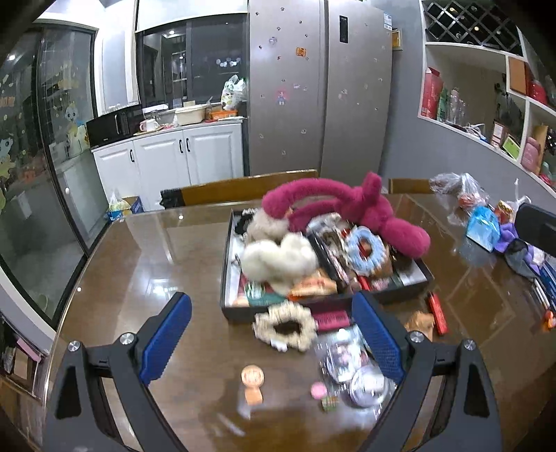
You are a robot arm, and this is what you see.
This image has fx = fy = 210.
Input: Between the magenta plush headband @ (334, 209) and the beige scrunchie @ (285, 327), which is at greater depth?
Output: The magenta plush headband.
Input: What is the depth value of the light blue scrunchie @ (368, 245)?
Output: About 29.5 cm.
Input: I'd like the distance from the camera to the spot at pixel (372, 198).
Output: About 28.6 cm.
Input: Which one is more in the foreground, the spot at pixel (301, 272) or the black tray @ (228, 240)?
Output: The spot at pixel (301, 272).
Input: The spot at pixel (360, 118) from the light blue scrunchie @ (368, 245), distance?
Output: About 117.7 cm.
Input: Could you estimate how far the red lighter-like stick @ (437, 313) is from the camera?
Output: About 23.8 cm.
